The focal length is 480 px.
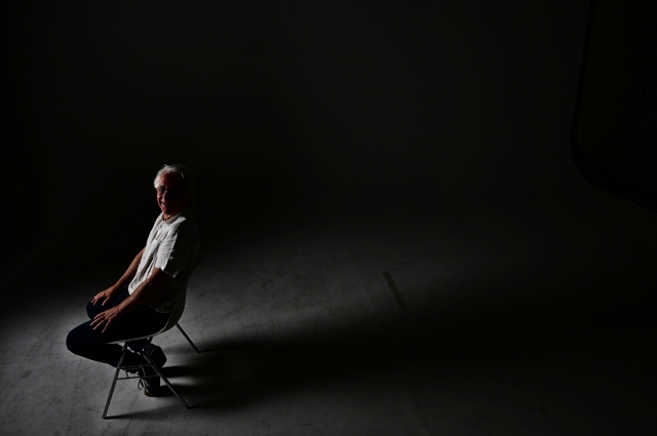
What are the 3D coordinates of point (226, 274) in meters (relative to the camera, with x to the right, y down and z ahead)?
(-0.85, 0.47, 3.98)

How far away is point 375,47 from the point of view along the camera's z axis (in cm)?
481

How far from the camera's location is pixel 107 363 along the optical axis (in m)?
2.77

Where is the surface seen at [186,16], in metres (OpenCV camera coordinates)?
(-1.31, -1.86, 4.44)

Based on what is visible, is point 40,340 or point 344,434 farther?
point 40,340

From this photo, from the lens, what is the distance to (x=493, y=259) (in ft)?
13.4

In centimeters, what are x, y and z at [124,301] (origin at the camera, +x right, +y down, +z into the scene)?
(-102, 42, 240)

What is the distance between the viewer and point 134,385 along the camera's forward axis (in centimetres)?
284

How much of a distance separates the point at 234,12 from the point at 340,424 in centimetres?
372

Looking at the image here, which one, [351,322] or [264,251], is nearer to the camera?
[351,322]

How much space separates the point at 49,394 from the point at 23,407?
0.46 feet

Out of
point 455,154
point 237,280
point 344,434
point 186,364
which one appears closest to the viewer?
point 344,434

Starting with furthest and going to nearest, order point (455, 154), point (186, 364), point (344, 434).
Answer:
point (455, 154)
point (186, 364)
point (344, 434)

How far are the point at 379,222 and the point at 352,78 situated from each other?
149cm

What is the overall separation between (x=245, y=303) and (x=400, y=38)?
9.96ft

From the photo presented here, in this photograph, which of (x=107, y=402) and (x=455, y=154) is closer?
(x=107, y=402)

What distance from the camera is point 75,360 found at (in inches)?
120

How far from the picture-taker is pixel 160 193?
8.20ft

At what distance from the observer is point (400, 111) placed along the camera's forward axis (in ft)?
16.6

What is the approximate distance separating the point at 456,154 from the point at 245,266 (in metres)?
2.66

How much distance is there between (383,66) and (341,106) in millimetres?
583

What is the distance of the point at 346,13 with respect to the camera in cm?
467

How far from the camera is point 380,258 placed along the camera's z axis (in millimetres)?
4168
